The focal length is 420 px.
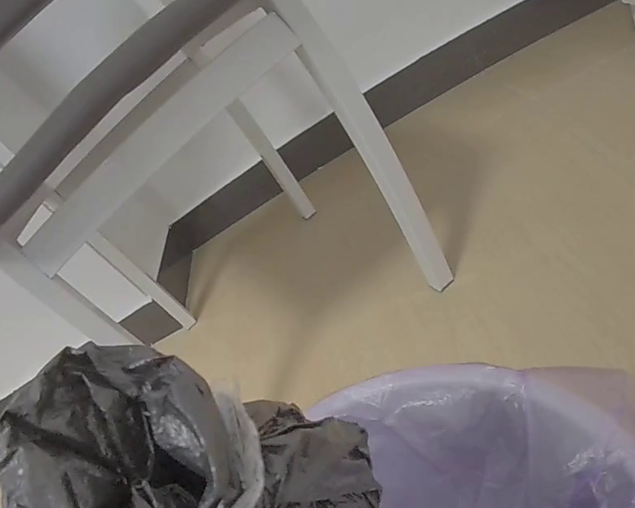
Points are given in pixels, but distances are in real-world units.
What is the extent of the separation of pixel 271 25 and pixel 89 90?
168mm

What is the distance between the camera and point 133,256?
803mm

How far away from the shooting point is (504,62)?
3.026 feet

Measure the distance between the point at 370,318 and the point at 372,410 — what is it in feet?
1.253

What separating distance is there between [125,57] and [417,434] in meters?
0.328

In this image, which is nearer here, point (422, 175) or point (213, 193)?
point (422, 175)

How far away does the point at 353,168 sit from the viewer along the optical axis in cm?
92.0

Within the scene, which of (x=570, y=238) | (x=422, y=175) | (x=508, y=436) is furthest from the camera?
(x=422, y=175)

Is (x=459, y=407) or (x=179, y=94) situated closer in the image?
(x=459, y=407)

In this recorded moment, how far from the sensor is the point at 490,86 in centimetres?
87.8

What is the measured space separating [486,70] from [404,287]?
606 millimetres

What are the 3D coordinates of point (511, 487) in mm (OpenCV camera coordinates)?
(101, 106, 185)

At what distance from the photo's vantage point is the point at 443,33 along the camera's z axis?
88.5cm

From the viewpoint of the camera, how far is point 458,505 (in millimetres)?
208

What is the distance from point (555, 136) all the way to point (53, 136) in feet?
2.305

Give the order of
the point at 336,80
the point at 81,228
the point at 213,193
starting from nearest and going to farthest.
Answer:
the point at 81,228 → the point at 336,80 → the point at 213,193

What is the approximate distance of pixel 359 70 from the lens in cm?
90.5

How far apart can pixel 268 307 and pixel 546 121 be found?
22.54 inches

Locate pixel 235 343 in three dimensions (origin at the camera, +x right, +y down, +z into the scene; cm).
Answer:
(-13.8, 15.1, 70.8)

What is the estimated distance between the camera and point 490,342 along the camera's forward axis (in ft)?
1.581

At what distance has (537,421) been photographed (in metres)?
0.177

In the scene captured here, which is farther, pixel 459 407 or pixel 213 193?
pixel 213 193

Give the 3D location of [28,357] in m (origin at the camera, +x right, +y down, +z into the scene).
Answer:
(-0.680, 0.224, 0.824)
